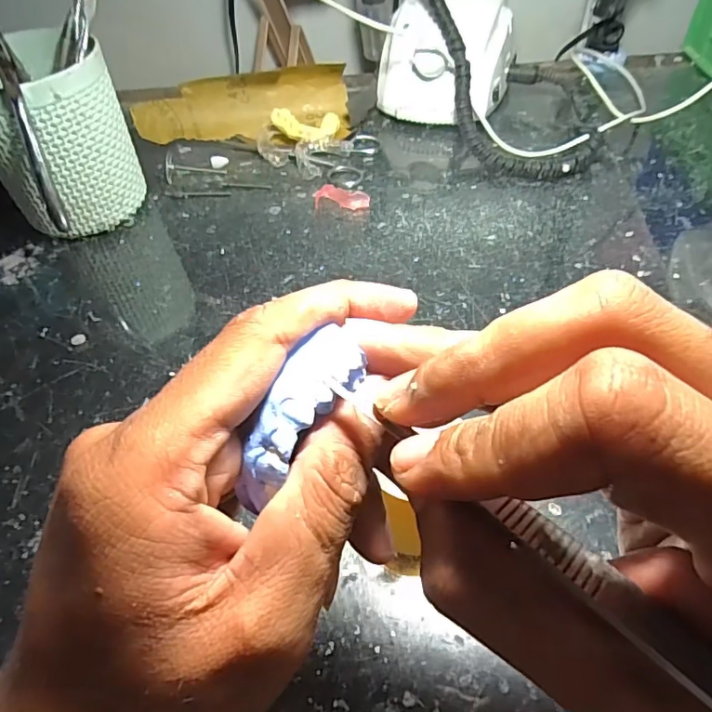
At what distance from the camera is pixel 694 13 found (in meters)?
0.51

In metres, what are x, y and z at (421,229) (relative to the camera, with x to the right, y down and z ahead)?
(0.047, -0.090, 0.379)

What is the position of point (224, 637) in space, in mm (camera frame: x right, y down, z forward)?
(-28, 61, 115)

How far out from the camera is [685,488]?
7.6 centimetres

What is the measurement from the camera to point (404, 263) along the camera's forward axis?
0.36m

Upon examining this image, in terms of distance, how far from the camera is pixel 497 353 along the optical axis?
106 mm

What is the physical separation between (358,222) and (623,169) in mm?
211

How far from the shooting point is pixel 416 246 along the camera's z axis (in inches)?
14.50

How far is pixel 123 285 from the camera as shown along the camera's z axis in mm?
356

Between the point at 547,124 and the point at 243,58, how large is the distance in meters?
0.31

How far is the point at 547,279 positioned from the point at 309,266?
0.16 m

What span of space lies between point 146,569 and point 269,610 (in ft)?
0.09

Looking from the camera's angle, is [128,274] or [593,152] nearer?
[128,274]

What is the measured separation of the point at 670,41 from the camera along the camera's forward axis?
0.54 m

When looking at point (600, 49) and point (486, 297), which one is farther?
point (600, 49)

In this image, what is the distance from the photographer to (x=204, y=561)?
0.12m

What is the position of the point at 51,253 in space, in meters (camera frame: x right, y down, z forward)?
(-0.218, -0.074, 0.382)

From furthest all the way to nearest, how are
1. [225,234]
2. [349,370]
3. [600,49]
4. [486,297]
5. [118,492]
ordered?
[600,49], [225,234], [486,297], [349,370], [118,492]

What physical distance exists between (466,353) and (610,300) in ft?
0.09

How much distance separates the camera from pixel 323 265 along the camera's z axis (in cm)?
36.0

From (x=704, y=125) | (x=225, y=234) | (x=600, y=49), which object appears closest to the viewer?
(x=225, y=234)

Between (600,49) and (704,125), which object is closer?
(704,125)

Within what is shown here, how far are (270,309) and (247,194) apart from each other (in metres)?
0.31
